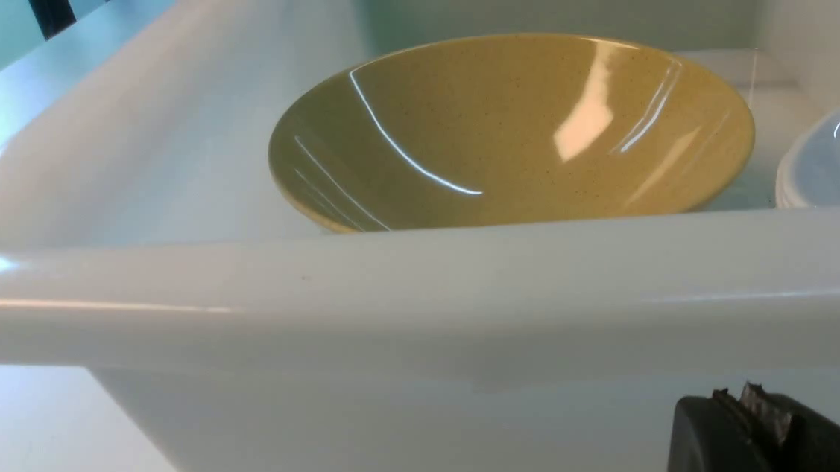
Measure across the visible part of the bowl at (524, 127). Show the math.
Actual size ≈ 21.7 cm
Opposite edges: (270, 144), (751, 114)
Size in the image = √((751 − 270)² + (144 − 114)²) = 482 px
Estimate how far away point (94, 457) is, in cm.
28.0
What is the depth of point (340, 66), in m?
0.50
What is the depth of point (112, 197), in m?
0.21
